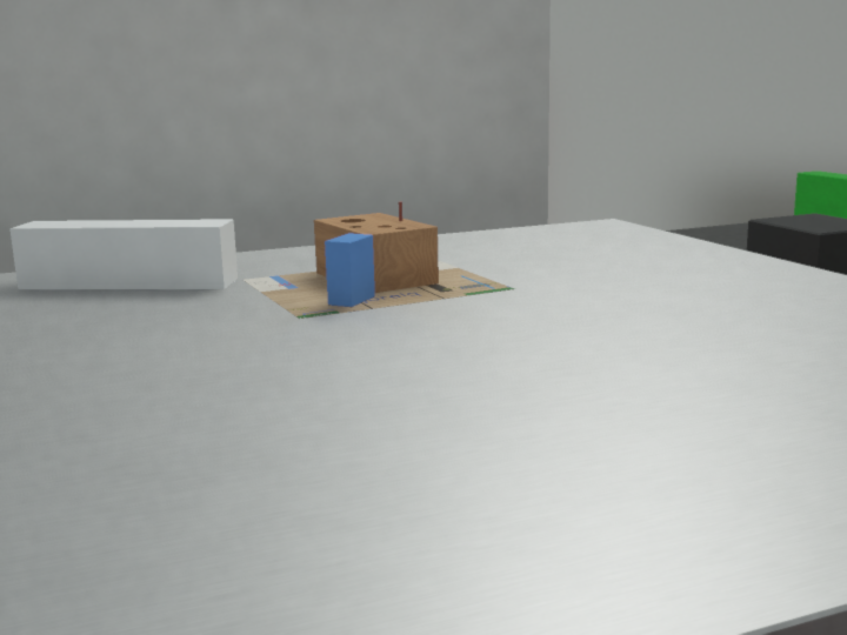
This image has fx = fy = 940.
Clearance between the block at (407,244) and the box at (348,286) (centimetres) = 1.0
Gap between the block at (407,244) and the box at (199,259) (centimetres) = 9.9
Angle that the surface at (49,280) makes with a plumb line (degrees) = 0
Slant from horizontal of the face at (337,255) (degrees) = 90
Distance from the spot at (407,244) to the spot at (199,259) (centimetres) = 24.9
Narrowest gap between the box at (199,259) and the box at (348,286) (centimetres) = 15.9
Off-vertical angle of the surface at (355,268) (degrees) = 0
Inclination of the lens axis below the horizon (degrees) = 15
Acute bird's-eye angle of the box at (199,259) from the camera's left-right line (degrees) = 5
